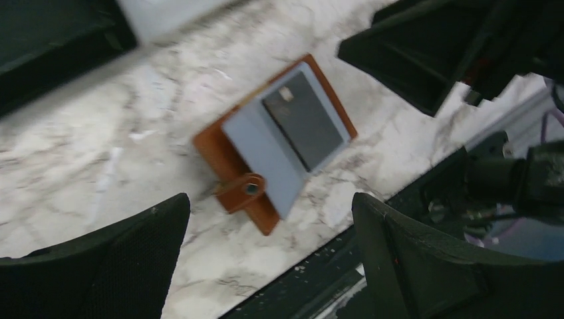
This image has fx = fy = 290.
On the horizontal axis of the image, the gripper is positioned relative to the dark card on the left.
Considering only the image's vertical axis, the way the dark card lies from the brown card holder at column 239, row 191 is up.
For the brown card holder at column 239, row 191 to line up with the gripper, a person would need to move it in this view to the right.
